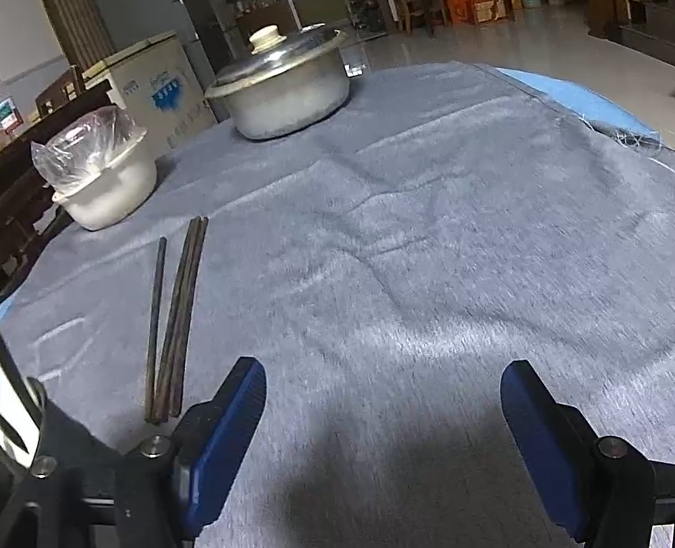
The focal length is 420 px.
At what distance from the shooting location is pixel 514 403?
0.095 m

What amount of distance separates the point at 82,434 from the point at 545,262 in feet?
0.846

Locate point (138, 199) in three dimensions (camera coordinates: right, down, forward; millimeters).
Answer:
(-292, -104, 549)

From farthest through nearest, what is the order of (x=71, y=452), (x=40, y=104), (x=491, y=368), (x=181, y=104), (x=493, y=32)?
(x=493, y=32)
(x=181, y=104)
(x=40, y=104)
(x=491, y=368)
(x=71, y=452)

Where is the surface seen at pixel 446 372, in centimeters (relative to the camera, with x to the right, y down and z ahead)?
(5.3, 4.9, 19.6)

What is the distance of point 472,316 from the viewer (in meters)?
0.215

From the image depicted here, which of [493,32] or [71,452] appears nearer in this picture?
[71,452]

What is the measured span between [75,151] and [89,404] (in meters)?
0.367

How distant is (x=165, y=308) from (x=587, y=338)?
31.0 cm

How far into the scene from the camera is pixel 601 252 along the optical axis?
211mm

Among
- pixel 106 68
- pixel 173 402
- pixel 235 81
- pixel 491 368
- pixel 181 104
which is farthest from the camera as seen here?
pixel 181 104

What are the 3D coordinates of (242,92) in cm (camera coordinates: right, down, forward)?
(-12.7, -23.2, 49.1)

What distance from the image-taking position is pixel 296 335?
0.834 feet

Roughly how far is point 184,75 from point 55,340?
7.746 ft

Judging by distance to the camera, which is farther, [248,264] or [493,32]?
[493,32]

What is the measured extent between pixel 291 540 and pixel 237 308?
6.81 inches

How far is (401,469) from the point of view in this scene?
16.8 cm

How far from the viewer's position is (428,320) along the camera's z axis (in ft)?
0.735

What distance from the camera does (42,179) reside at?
65.1 centimetres

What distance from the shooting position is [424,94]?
19.24 inches

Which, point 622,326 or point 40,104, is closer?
point 622,326

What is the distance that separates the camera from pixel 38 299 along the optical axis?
462 mm

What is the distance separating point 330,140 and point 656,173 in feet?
1.143
